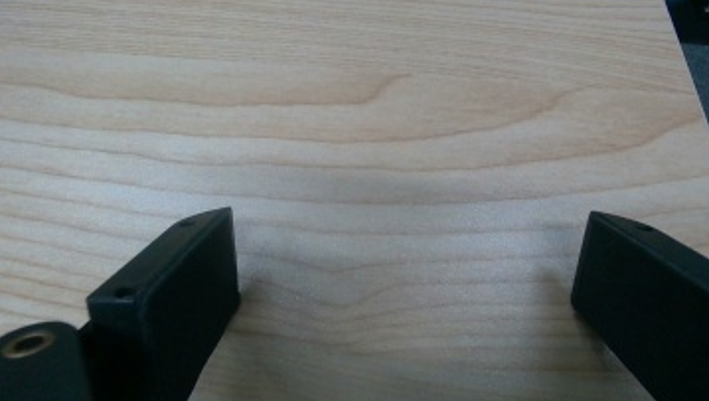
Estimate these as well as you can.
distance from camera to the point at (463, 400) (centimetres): 9.9
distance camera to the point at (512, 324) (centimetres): 10.6
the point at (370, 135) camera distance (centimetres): 13.1
